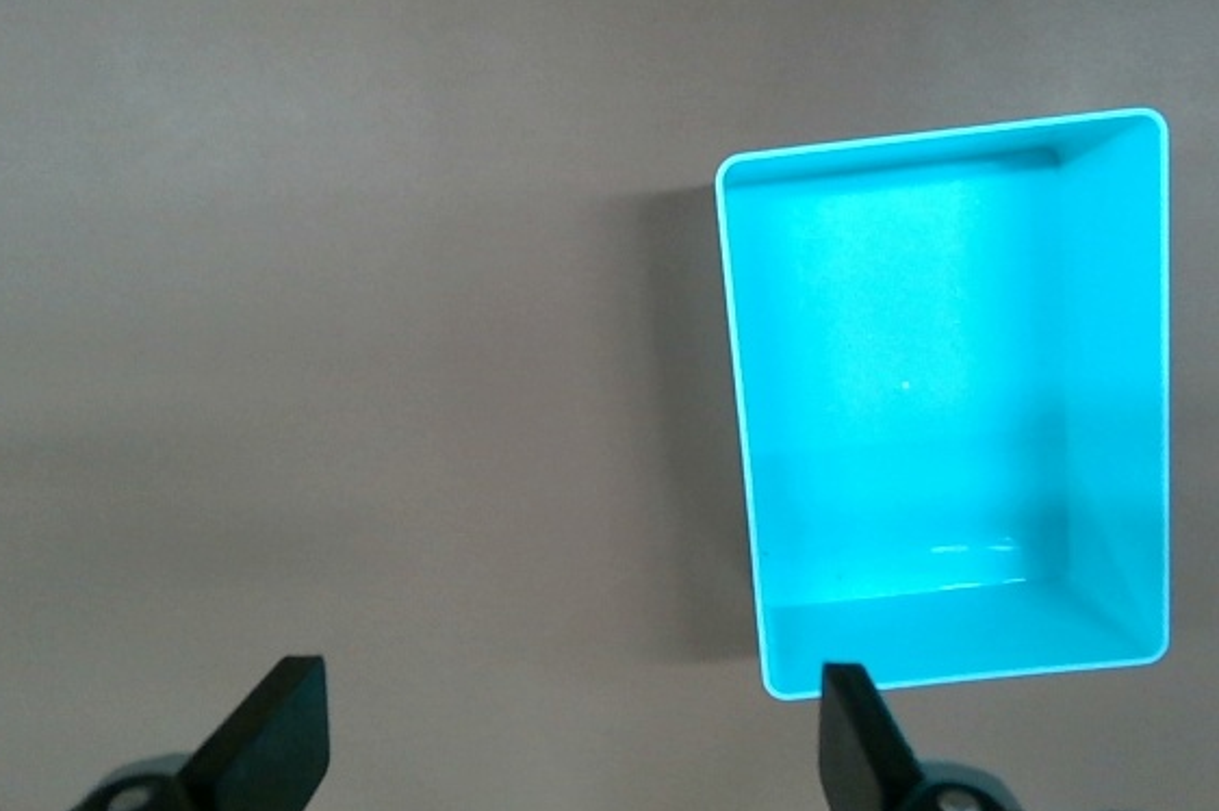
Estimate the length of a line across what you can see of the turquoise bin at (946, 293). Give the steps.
Physical size ≈ 25.1 cm
Opposite edges: (740, 425), (1168, 384)
Size in the image = √((1168 − 740)² + (425 − 384)²) = 430 px
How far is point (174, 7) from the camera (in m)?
0.531
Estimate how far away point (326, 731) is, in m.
0.150
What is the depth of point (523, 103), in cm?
53.6
